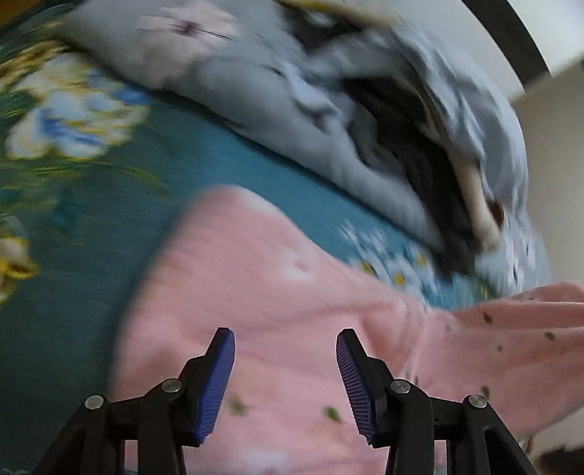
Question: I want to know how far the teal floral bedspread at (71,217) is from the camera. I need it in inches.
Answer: 6.7 inches.

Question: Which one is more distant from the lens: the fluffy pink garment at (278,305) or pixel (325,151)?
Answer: Pixel (325,151).

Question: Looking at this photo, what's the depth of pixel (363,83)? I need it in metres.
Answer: 0.319 metres.

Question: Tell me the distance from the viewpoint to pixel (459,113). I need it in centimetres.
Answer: 28.4 centimetres.

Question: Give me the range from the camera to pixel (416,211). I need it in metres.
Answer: 0.372 metres.

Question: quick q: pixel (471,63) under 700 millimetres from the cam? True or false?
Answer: True.

